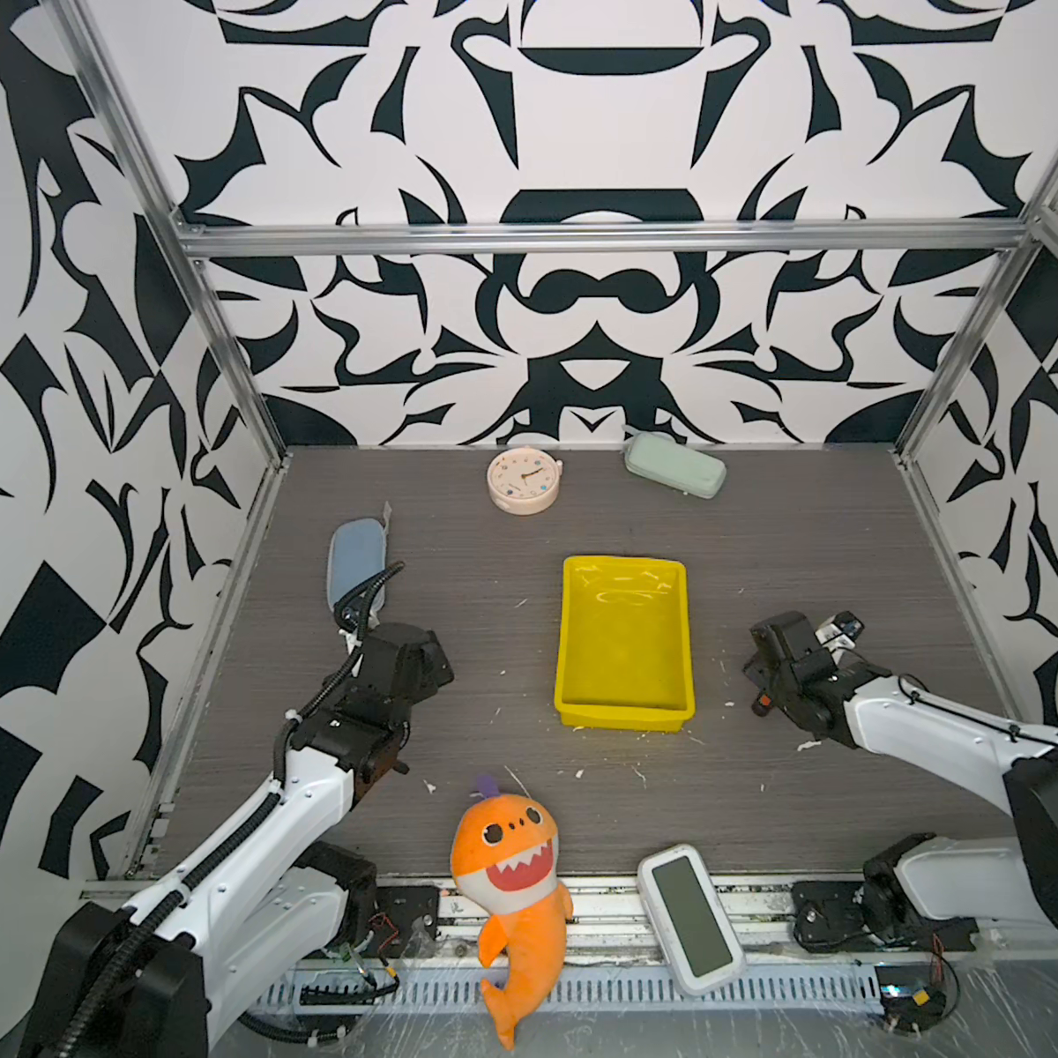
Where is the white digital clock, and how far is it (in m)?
(701, 945), 0.699 m
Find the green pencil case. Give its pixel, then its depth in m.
(698, 473), 1.167 m
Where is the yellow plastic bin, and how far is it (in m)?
(625, 661), 0.974 m
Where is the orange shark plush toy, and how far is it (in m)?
(504, 853), 0.719 m
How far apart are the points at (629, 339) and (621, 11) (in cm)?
44.8
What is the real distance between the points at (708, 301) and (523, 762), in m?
0.74
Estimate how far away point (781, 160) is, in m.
0.89
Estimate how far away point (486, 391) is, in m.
1.19
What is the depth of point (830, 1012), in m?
0.70
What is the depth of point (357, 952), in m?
0.73
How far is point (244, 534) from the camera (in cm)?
118.3
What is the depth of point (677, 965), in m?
0.69
